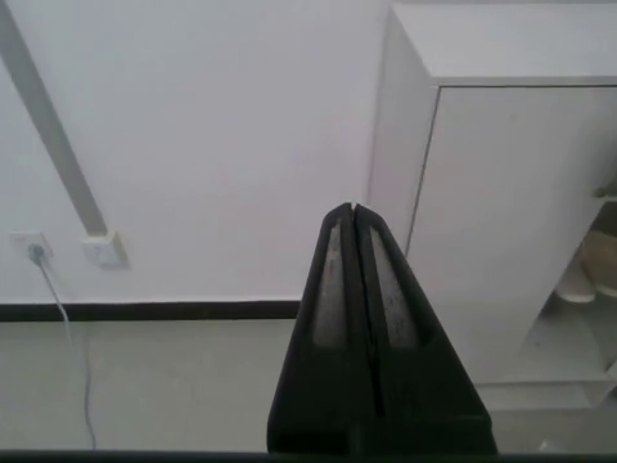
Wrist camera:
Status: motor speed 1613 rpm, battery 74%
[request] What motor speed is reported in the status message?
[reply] 1613 rpm
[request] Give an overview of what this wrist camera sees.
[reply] A white cabinet stands on the right against a plain white wall, with part of its open shelving visible at the edge. On the left, a cord runs from a wall outlet down toward the pale floor, and a dark baseboard lines the bottom of the wall. Black gripper fingers point into the view from the bottom.
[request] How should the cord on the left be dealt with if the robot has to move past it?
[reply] Steer clear of it so that it isn't snagged or pulled out of the outlet.
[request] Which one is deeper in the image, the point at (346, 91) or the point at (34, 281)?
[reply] point at (34, 281)
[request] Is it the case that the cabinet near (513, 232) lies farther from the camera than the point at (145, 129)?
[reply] no
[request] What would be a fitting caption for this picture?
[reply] A black gripper faces a white wall beside a white cabinet.
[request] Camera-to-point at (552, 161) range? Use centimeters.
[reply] 48.0
